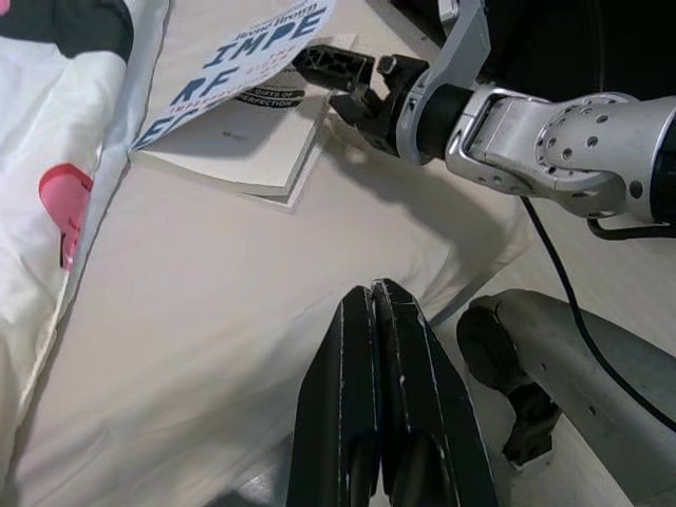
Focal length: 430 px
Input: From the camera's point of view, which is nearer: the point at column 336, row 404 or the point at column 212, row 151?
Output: the point at column 336, row 404
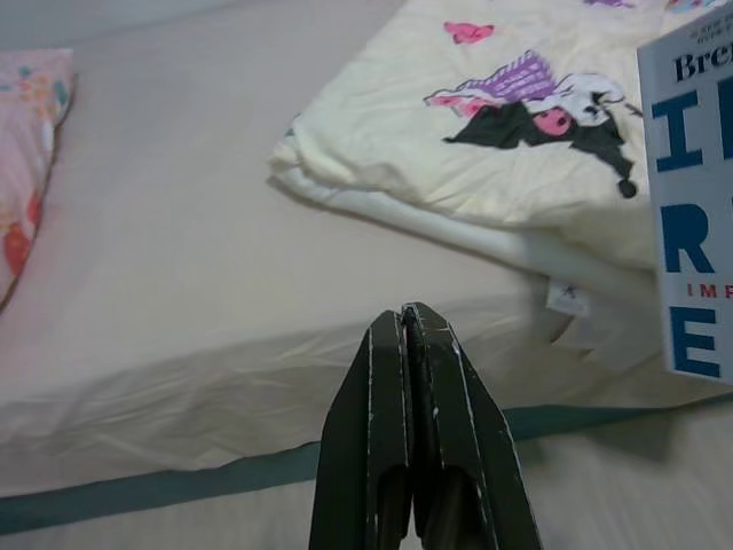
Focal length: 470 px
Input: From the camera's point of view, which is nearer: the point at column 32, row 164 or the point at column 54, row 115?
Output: the point at column 32, row 164
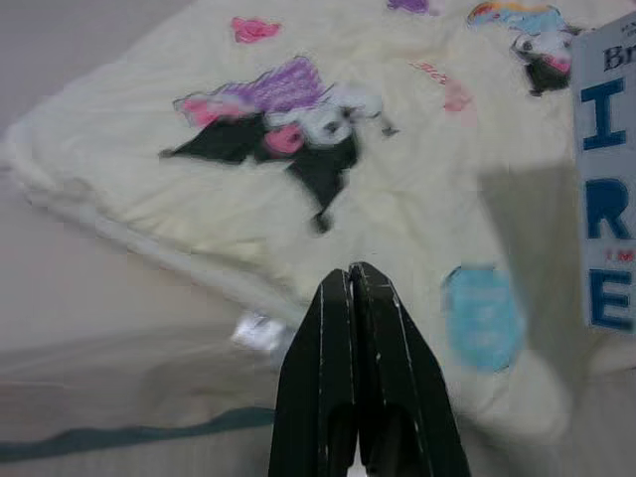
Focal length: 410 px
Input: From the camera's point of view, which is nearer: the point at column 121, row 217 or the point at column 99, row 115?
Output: the point at column 121, row 217
